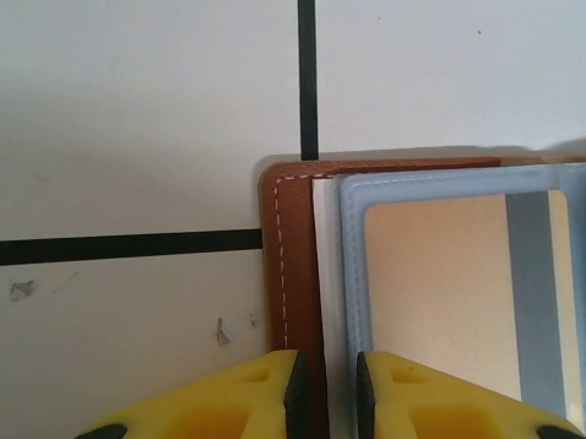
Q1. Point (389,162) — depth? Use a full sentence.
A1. Point (389,162) appears at a camera distance of 4 inches.

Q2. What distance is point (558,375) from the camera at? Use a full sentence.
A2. The camera sees point (558,375) at a depth of 4 inches.

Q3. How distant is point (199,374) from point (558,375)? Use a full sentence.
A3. The distance of point (558,375) from point (199,374) is about 3 inches.

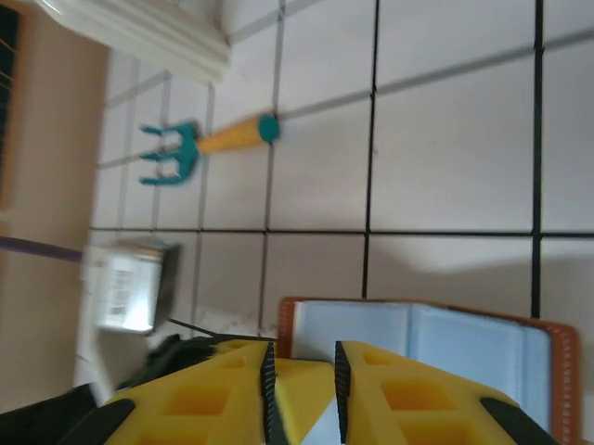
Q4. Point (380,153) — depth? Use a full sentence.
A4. Point (380,153) appears at a camera distance of 10 inches.

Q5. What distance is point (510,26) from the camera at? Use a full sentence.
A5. The camera sees point (510,26) at a depth of 8 inches.

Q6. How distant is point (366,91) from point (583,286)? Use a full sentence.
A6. The distance of point (583,286) from point (366,91) is about 7 inches.

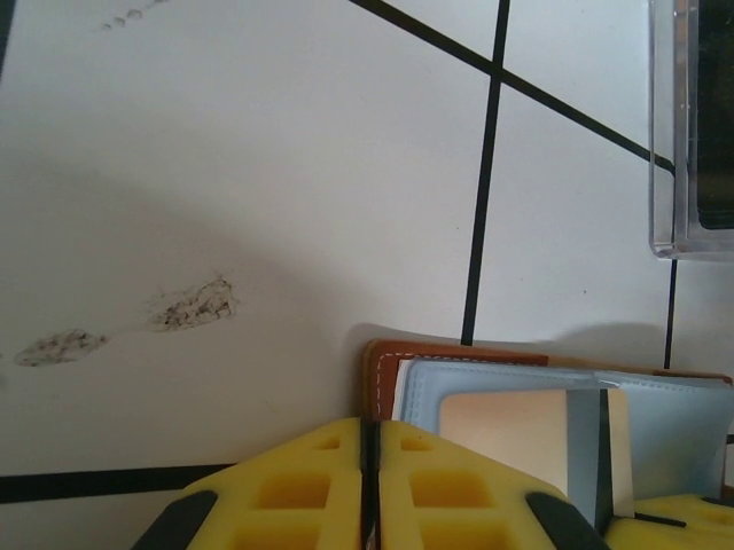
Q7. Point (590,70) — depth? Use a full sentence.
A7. Point (590,70) appears at a camera distance of 6 inches.

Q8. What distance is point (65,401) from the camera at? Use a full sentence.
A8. The camera sees point (65,401) at a depth of 3 inches.

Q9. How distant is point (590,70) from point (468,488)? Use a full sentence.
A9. The distance of point (468,488) from point (590,70) is about 5 inches.

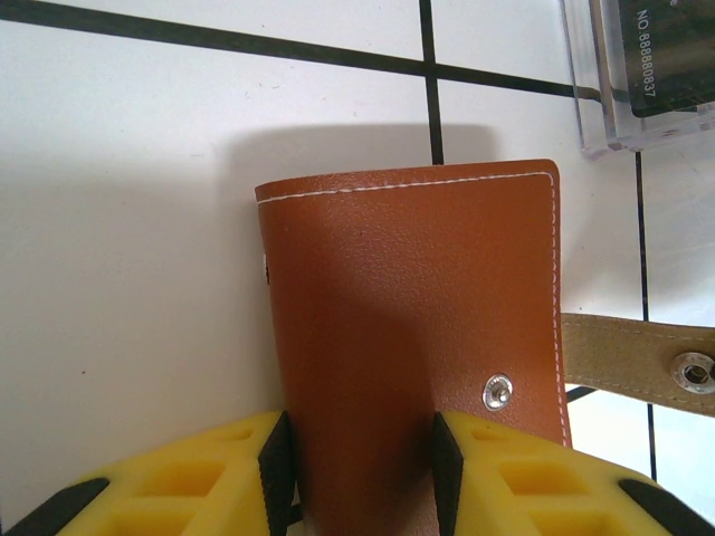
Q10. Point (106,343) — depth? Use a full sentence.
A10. Point (106,343) appears at a camera distance of 3 inches.

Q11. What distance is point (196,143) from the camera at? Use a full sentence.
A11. The camera sees point (196,143) at a depth of 3 inches.

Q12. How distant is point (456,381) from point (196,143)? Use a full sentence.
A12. The distance of point (196,143) from point (456,381) is about 3 inches.

